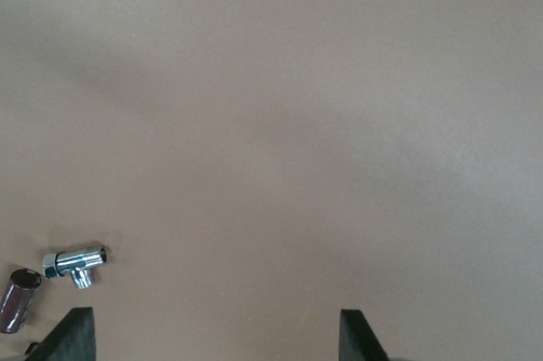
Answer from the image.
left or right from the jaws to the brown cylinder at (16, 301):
left
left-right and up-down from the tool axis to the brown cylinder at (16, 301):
left: 8.4 in; down: 3.3 in
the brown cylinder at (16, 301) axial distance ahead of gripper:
9.5 in
